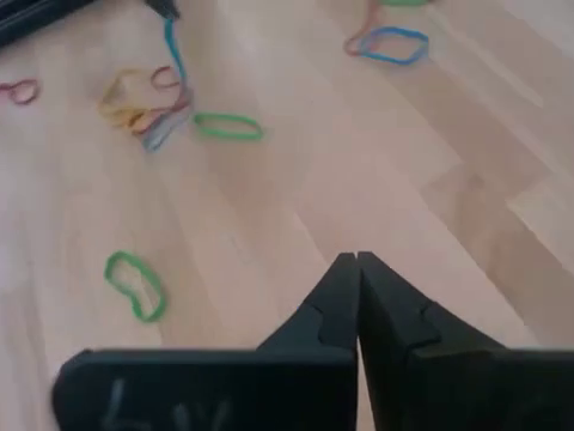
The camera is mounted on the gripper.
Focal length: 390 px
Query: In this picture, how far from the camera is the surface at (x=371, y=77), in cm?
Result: 36.7 cm
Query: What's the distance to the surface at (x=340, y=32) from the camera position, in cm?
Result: 40.4 cm
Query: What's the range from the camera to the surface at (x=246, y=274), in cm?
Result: 30.8 cm
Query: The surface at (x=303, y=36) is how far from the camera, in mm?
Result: 414 mm
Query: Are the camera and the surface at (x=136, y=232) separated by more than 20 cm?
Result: yep
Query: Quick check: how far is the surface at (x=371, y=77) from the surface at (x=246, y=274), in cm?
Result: 22.1 cm
